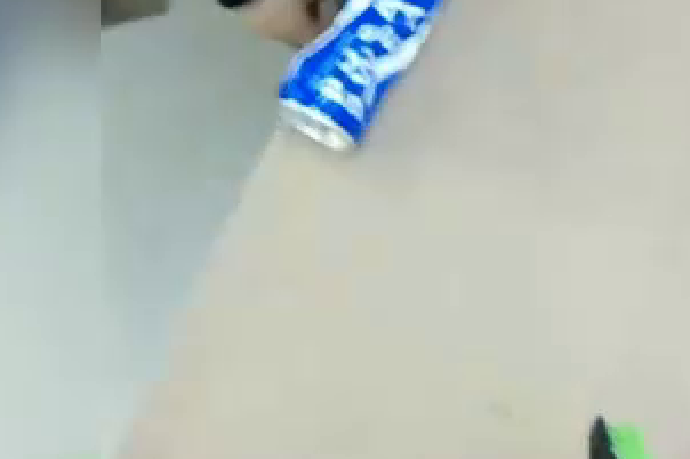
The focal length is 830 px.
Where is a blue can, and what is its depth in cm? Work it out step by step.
Position in the image: (366, 37)
Edge pixels: (339, 14), (414, 59)
Size in pixels = sqrt((414 - 339)^2 + (59 - 14)^2) = 87 px
Physical size ≈ 5.0 cm
Depth = focal length * physical size / size in pixels = 830 * 5.0 / 87 = 47.7 cm
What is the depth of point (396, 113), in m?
0.477
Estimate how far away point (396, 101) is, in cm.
47.8
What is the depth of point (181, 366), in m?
0.483
